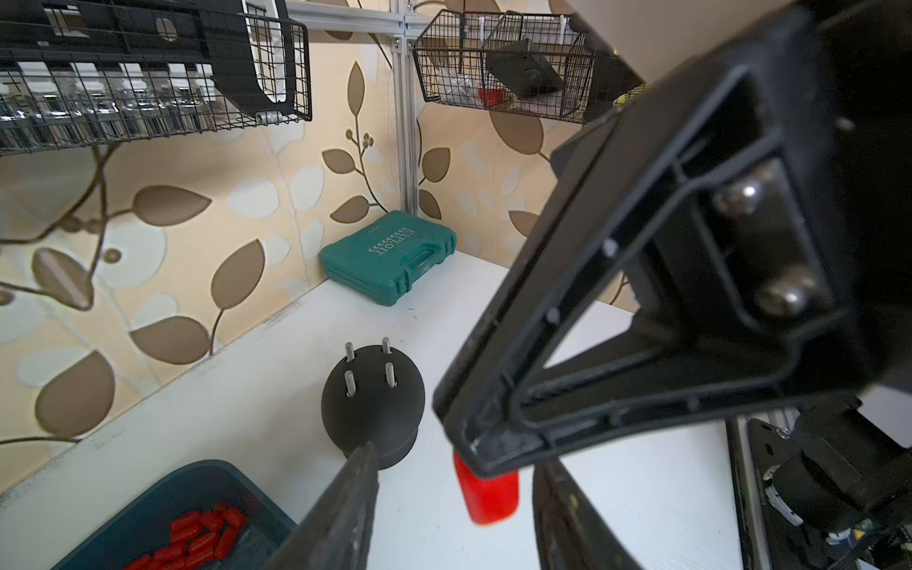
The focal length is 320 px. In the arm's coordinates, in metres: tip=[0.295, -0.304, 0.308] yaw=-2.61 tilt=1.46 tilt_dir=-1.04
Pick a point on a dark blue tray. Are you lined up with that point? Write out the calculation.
Dark blue tray: pixel (207, 481)
Going straight down, the gripper lands at: (455, 463)
Gap right in the picture ≈ -0.243 m
Gap up in the picture ≈ 0.113 m (measured parallel to the ground, though from here the point appears below the landing spot)
Picture right, in the arm's axes = (cos(yaw), sin(yaw)) = (cos(-2.61), sin(-2.61)) = (-0.862, -0.507)
Picture up, in the arm's axes = (-sin(yaw), cos(yaw)) = (0.507, -0.862)
Move = gap right * picture right + gap up * picture up = -0.243 * (-0.862, -0.507) + 0.113 * (0.507, -0.862) = (0.267, 0.026) m
Target = tip + move = (0.295, -0.304) + (0.267, 0.026) = (0.562, -0.278) m
Distance to move = sqrt(0.267^2 + 0.026^2) = 0.268 m
Lined up (within 0.02 m)? 0.268 >= 0.02, so no
